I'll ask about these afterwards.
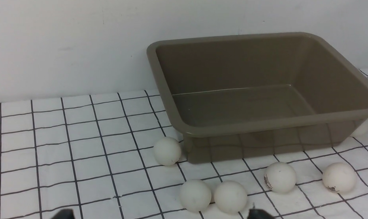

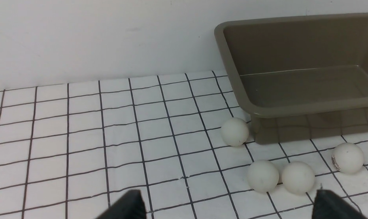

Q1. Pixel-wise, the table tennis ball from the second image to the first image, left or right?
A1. left

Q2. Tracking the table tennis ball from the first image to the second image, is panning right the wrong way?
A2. no

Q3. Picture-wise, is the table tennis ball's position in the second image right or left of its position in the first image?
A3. right

